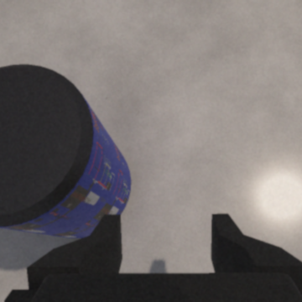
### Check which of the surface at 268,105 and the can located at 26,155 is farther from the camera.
The surface at 268,105.

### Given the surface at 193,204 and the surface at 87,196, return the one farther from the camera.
The surface at 193,204.

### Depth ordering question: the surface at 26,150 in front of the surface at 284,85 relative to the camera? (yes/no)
Yes.

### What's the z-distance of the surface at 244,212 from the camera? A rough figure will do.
234 mm.

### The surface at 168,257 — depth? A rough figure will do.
231 mm.

